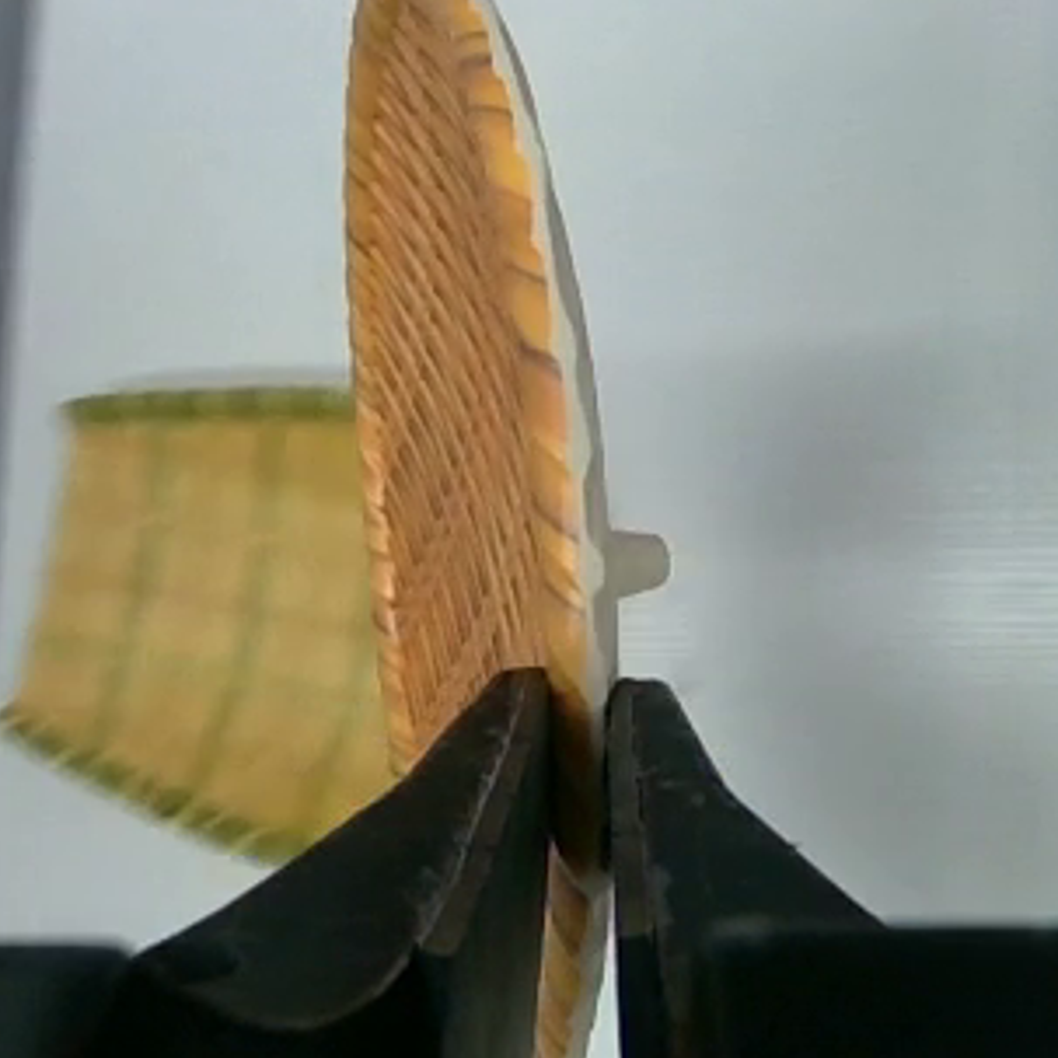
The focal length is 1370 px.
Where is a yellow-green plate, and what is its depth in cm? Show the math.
Pixel: (197, 609)
Endpoints: (158, 389), (207, 841)
Span in pixels = √((207 - 158)² + (841 - 389)²) = 455 px
True span ≈ 17.3 cm
Depth = focal length × true span / span in pixels = 1370 × 17.3 / 455 = 52.1 cm
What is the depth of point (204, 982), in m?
0.067
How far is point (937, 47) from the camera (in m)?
0.476
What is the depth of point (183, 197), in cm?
54.8
